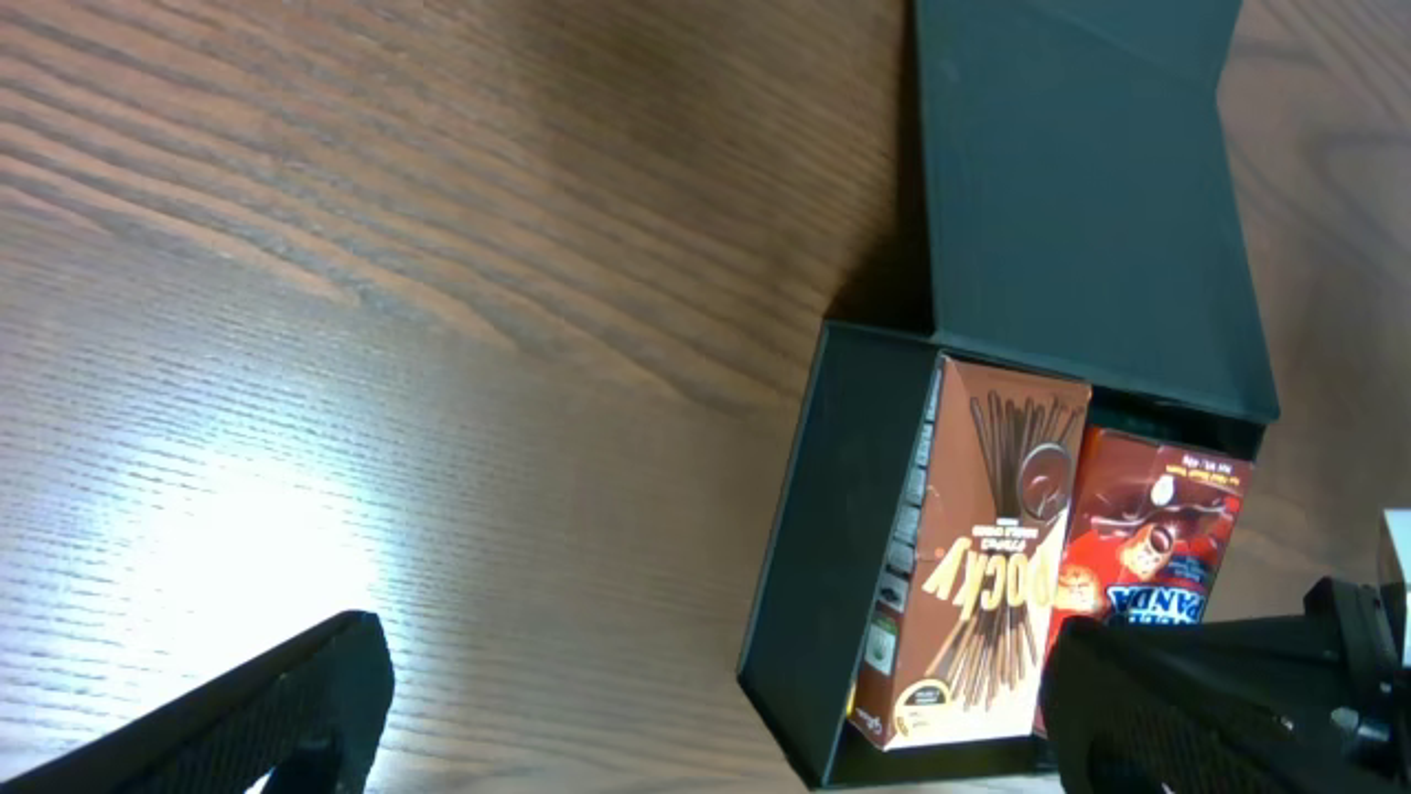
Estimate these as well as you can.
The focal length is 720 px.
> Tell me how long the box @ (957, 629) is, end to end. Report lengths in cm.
14.8
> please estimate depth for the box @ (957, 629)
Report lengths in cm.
27.4
